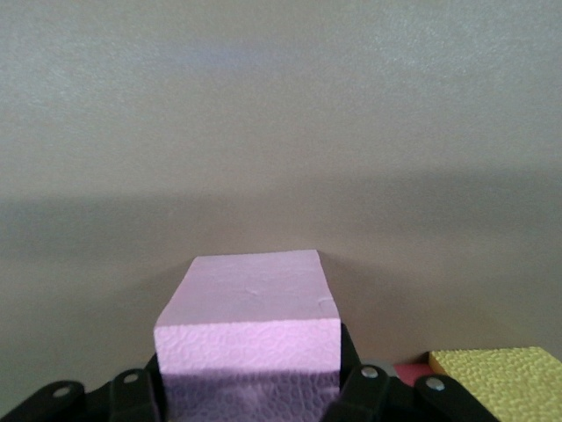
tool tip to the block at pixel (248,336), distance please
around 5.7 cm
